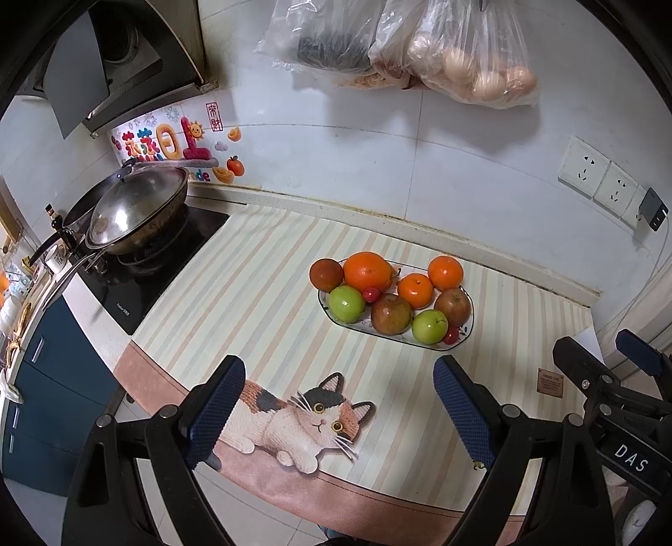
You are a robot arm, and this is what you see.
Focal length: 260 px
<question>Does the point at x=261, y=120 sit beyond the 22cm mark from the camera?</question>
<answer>yes</answer>
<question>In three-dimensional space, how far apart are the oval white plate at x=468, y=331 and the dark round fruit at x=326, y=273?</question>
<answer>25.1cm</answer>
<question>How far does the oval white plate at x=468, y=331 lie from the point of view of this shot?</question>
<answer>37.9cm</answer>
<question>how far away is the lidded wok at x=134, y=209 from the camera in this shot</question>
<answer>40.9cm</answer>
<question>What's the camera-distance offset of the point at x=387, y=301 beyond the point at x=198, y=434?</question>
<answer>31.0cm</answer>
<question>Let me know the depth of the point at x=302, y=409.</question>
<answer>34.3cm</answer>
